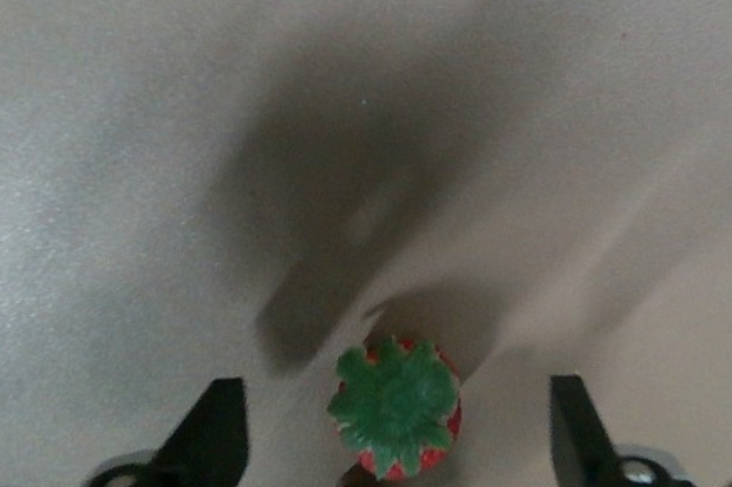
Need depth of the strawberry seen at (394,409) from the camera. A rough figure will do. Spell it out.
fifteen centimetres
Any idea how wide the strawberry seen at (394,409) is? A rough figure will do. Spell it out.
three centimetres
